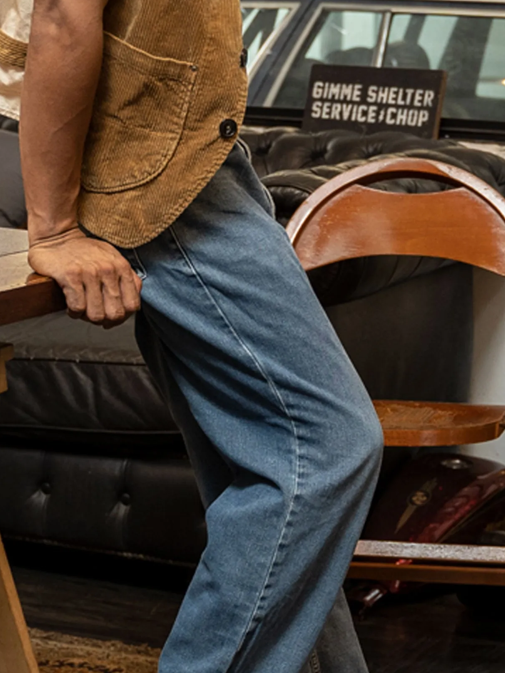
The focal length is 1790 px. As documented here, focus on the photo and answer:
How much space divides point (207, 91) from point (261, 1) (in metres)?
2.47

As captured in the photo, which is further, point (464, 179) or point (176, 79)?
point (464, 179)

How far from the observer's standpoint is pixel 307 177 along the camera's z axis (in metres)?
3.50

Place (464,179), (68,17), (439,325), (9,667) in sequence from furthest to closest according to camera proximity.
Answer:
(439,325) → (464,179) → (9,667) → (68,17)

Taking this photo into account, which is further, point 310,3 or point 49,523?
point 310,3

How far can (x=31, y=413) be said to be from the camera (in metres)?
3.48

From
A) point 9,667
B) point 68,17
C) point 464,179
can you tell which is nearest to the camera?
point 68,17

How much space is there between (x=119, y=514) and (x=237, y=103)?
1.45 m

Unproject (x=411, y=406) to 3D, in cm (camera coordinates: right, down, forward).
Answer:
(29, 12, 325)

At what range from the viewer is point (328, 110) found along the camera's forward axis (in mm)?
4419

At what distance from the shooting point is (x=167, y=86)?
6.93ft

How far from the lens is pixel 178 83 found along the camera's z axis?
211cm

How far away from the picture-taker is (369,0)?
442 cm

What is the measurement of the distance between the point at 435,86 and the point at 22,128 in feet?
7.72

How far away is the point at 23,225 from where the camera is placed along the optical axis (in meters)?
4.10

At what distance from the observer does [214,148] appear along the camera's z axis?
215 cm

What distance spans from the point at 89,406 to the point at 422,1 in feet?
5.04

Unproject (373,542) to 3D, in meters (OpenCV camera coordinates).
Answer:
(0.20, 0.34, 2.96)

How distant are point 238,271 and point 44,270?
24 cm

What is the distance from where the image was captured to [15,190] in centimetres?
408

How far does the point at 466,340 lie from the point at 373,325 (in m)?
0.60

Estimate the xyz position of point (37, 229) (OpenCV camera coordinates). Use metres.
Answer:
(-0.25, -0.13, 2.12)
